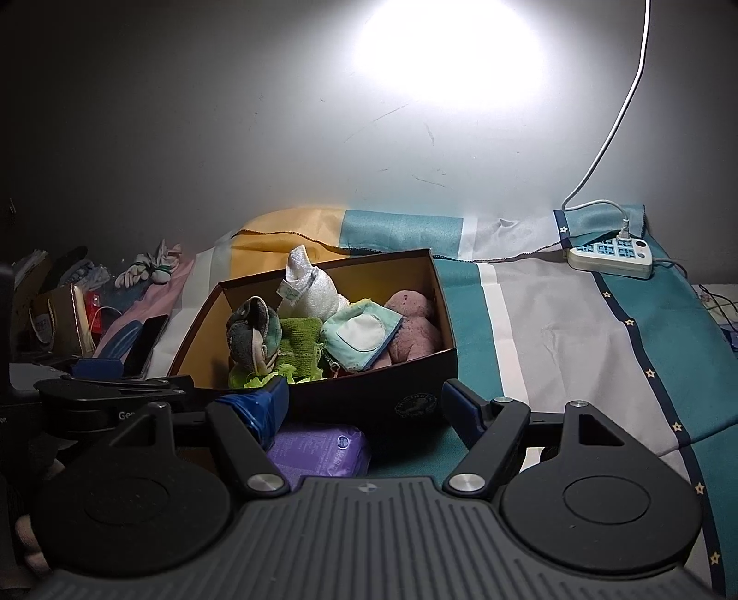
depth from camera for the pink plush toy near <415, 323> About 447 mm
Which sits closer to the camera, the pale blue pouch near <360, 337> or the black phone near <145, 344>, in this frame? The pale blue pouch
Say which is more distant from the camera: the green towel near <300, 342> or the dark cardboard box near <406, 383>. The green towel
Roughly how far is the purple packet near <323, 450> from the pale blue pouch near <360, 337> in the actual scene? About 157 mm
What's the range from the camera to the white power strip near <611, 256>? About 487 mm
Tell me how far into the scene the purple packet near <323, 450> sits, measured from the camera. About 289 mm
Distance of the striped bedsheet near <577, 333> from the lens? About 415 mm
